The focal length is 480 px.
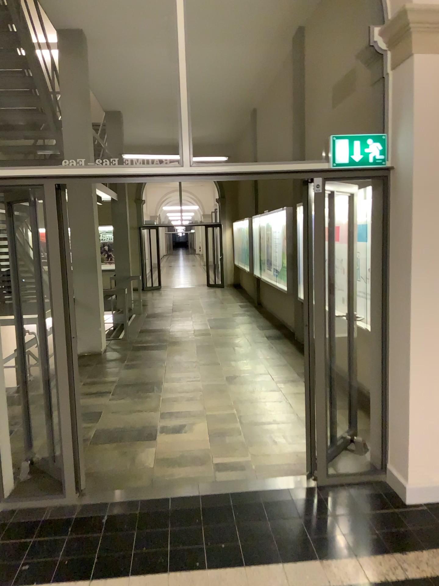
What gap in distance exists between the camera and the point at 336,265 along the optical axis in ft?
11.4

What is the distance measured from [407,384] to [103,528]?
207cm

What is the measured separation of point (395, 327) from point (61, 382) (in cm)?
221

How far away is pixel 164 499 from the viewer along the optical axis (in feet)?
10.6

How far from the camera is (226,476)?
3.54 metres

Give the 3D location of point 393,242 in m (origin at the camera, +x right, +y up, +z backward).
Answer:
(1.12, 0.28, -3.12)

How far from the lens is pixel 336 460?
12.0 feet

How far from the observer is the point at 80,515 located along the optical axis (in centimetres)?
307

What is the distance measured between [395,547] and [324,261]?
1.84 metres

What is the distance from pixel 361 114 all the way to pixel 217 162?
49.6 inches

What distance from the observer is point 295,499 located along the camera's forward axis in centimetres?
319

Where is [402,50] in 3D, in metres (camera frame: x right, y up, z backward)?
(1.08, 1.39, -2.85)

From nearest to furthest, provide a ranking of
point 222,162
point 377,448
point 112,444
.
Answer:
point 222,162 < point 377,448 < point 112,444

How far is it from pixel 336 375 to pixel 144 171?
2094 mm

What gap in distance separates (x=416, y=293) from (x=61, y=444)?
2.57m

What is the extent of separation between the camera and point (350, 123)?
3.80 metres

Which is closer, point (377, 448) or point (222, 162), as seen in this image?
point (222, 162)

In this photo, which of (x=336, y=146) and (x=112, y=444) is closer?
(x=336, y=146)

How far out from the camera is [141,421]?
4.59 m

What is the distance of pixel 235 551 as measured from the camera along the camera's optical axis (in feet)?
8.77

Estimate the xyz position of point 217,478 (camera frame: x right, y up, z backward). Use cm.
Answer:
(-1, -139, -351)

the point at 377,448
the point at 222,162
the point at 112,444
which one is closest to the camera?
the point at 222,162
